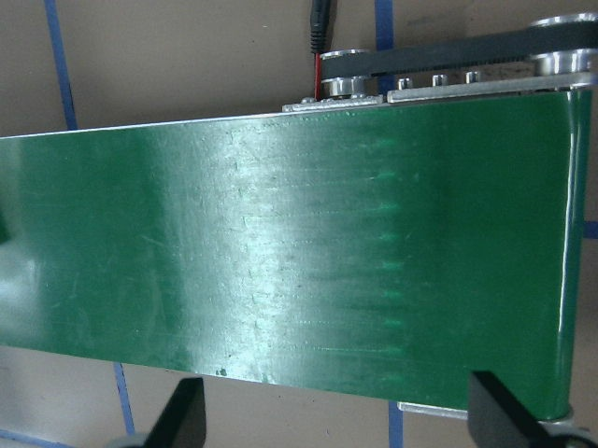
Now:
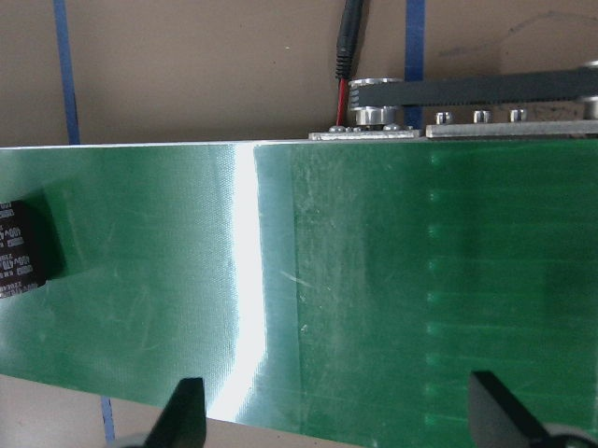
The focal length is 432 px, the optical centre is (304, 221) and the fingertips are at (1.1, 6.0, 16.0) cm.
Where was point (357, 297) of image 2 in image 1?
[337, 256]
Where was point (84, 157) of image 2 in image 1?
[80, 141]
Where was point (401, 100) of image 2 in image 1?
[369, 69]
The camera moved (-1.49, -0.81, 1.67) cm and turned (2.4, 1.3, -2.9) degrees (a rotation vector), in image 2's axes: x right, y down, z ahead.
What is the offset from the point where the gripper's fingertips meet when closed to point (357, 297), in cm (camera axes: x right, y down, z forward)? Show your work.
In image 1: (337, 256)
Lens distortion: small
Corrected for the turn = (337, 256) rotated by (-2.4, -1.3, 2.9) degrees = (325, 276)
Shift in x = 325 - 357 = -32 px
Pixels from centre = 325 - 304 = 21 px
Depth = (focal length * move right - pixels from centre * move ahead) / shift = (432 * (-1.49) - 21 * 1.67) / (-32) = (-643.68 - 35.07) / (-32) = -678.75 / (-32) = 21.2 cm
Right of the camera = (x - centre x) * depth / focal length = (357 - 304) * 21.2 / 432 = 2.6 cm
Down from the camera = (y - centre y) * depth / focal length = (297 - 221) * 21.2 / 432 = 3.7 cm
Offset = (right, down, depth) - fingertips = (2.6, 3.7, 21.2) - (1.1, 6.0, 16.0) = (1.5, -2.3, 5.2) cm
Would the fingertips close on that exact spot? no
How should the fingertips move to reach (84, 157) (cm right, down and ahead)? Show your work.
In image 1: (80, 141)
Lens distortion: small
Corrected for the turn = (80, 141) rotated by (-2.4, -1.3, 2.9) degrees = (73, 147)
Shift in x = 73 - 84 = -11 px
Pixels from centre = 73 - 304 = -231 px
Depth = (focal length * move right - pixels from centre * move ahead) / shift = (432 * (-1.49) - (-231) * 1.67) / (-11) = (-643.68 - (-385.77)) / (-11) = -257.91 / (-11) = 23.4 cm
Right of the camera = (x - centre x) * depth / focal length = (84 - 304) * 23.4 / 432 = -11.9 cm
Down from the camera = (y - centre y) * depth / focal length = (157 - 221) * 23.4 / 432 = -3.5 cm
Offset = (right, down, depth) - fingertips = (-11.9, -3.5, 23.4) - (1.1, 6.0, 16.0) = (-13.0, -9.5, 7.4) cm
Would the fingertips close on that exact spot? no
